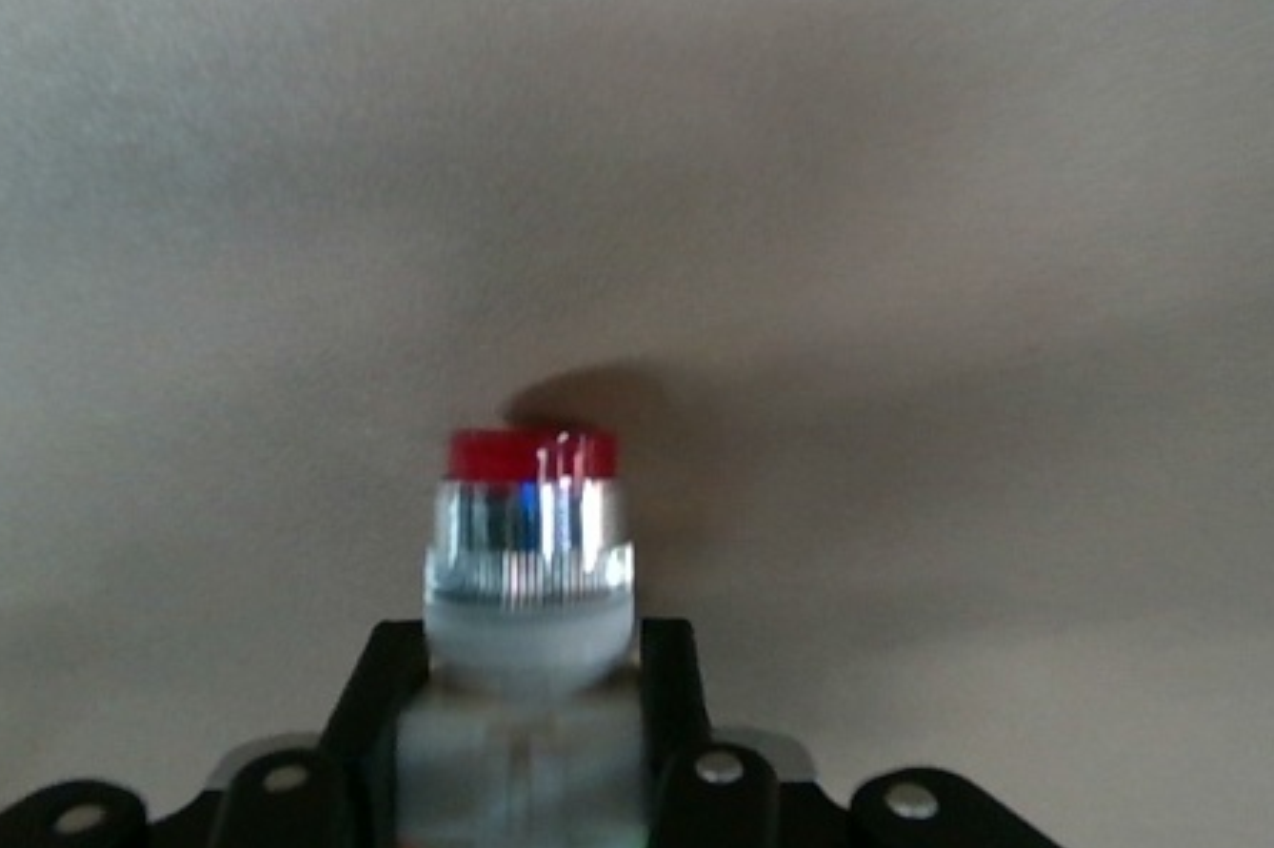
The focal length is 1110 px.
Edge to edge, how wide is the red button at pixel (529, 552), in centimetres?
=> 2.7
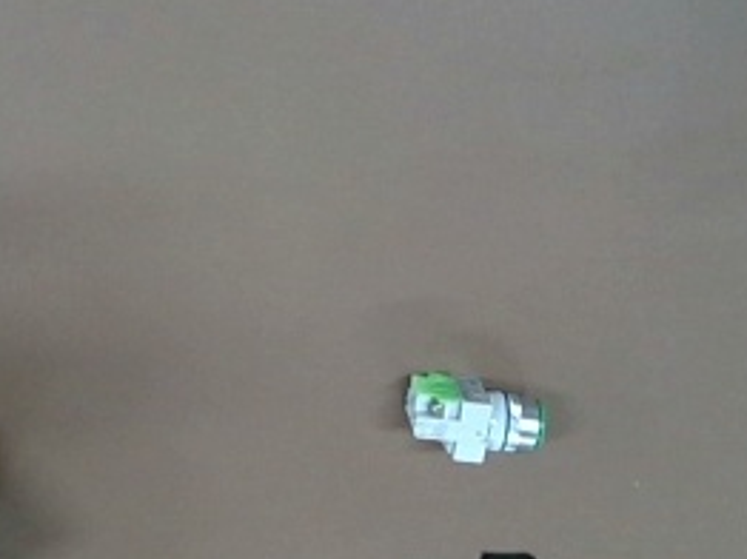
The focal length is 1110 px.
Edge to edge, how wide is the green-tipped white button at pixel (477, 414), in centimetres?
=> 3.9
